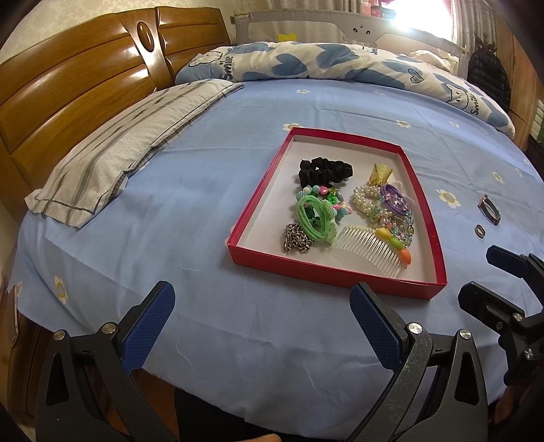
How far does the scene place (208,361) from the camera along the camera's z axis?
14.3 centimetres

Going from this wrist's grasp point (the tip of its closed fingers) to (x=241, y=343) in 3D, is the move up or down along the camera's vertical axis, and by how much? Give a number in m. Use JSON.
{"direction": "down", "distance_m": 0.064}

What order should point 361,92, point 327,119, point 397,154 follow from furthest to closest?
point 361,92
point 327,119
point 397,154

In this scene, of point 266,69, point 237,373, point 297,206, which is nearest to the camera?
point 237,373

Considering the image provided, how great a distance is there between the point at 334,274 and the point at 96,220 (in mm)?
358

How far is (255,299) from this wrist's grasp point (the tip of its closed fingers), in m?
0.057

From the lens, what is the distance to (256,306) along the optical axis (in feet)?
0.567

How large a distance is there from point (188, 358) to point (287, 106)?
1.921ft

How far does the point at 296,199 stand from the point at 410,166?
0.656 ft

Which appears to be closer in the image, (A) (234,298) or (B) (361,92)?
(A) (234,298)

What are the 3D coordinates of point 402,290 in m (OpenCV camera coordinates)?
(0.124, 0.060, 0.150)

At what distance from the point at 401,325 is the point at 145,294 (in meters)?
0.217

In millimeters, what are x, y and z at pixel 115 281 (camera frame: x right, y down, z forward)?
(-171, 67, 195)

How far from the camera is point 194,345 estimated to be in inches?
5.98

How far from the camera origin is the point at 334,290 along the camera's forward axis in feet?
0.570

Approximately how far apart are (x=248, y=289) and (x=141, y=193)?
252 millimetres

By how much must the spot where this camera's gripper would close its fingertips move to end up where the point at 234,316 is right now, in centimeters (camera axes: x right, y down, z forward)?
(-2.4, 4.5, 3.7)

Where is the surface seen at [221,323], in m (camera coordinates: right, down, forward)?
(-0.036, 0.086, 0.165)

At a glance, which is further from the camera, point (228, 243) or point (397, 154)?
point (397, 154)

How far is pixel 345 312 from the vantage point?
159mm

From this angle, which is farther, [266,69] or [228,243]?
[266,69]

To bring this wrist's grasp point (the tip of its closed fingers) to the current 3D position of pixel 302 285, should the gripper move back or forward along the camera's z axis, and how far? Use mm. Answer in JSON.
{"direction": "forward", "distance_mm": 51}

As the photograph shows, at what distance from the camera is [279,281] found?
18.6 centimetres

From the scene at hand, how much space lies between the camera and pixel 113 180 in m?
0.315

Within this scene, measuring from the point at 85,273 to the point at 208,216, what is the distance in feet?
0.641

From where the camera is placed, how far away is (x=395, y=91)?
632mm

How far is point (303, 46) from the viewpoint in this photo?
2.236 ft
